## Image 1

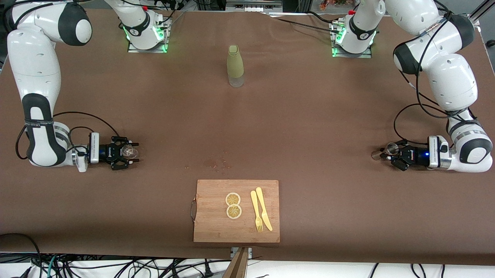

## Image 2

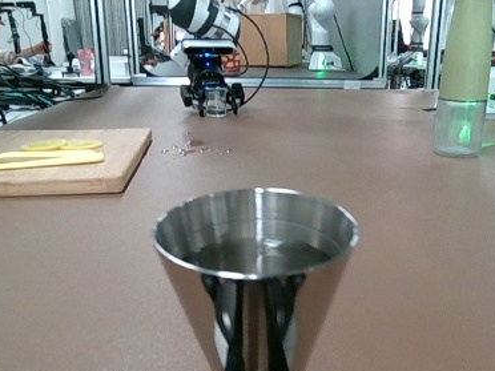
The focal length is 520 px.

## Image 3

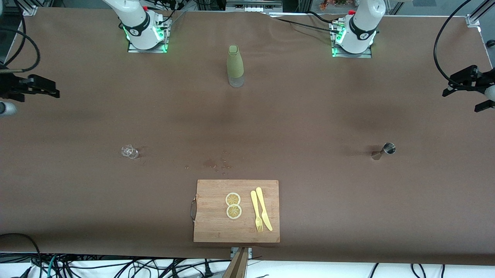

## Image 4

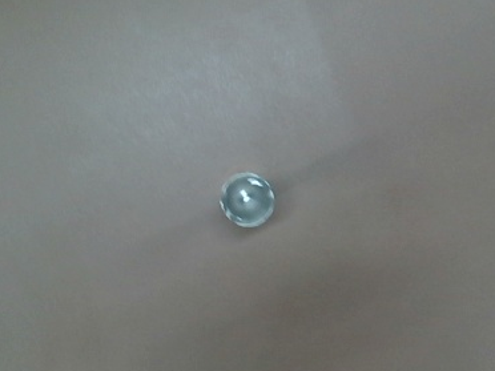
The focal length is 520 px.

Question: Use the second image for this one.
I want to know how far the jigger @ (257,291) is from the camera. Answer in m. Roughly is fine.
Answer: 0.11 metres

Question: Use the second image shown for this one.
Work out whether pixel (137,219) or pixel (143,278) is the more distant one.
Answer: Pixel (137,219)

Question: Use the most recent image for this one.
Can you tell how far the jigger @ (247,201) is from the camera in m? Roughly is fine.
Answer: 0.57 metres

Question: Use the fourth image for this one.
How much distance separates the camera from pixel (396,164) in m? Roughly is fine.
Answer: 0.58 metres

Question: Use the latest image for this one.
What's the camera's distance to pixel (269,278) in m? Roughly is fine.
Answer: 0.59 metres

